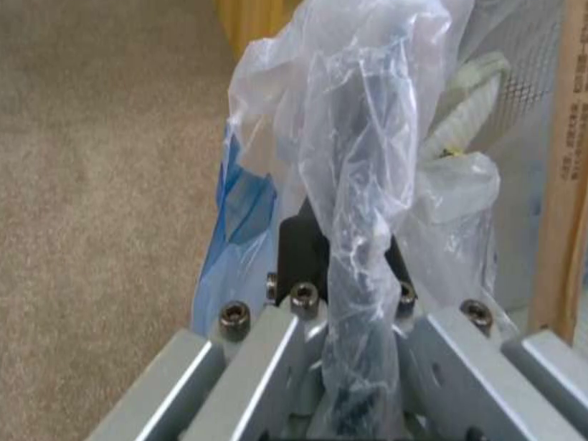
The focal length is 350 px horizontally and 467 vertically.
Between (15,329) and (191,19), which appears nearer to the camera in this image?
(15,329)

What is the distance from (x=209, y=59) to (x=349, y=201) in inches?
29.30

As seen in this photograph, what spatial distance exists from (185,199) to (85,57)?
1.144 ft

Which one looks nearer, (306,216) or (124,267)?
(306,216)

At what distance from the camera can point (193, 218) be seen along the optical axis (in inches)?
21.32

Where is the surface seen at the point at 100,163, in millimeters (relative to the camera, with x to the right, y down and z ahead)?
(-308, -69, 561)

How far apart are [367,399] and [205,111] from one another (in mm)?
640

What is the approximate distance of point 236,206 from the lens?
18.0 centimetres

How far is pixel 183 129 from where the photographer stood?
0.64m

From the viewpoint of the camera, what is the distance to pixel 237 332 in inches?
3.74

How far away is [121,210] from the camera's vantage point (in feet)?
1.72

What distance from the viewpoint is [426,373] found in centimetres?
8.7

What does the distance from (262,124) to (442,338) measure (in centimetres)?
10.6

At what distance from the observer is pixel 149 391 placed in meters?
0.07

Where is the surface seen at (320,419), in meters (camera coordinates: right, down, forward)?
(0.007, 0.040, 0.095)

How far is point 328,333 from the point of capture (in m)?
0.09

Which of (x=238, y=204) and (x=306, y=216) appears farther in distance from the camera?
(x=238, y=204)

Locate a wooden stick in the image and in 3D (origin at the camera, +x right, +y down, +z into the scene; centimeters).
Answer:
(584, 133), at (8.7, -2.0, 10.3)
